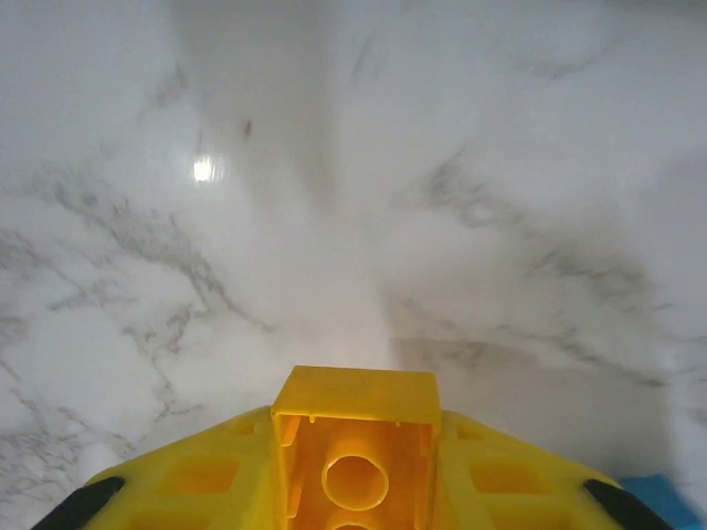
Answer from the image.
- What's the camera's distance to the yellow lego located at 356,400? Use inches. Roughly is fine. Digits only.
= 3
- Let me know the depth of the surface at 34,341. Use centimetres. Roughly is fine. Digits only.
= 15
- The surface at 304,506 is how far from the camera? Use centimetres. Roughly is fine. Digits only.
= 9
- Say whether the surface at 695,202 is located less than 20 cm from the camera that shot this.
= Yes
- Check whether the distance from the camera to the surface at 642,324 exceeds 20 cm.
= No
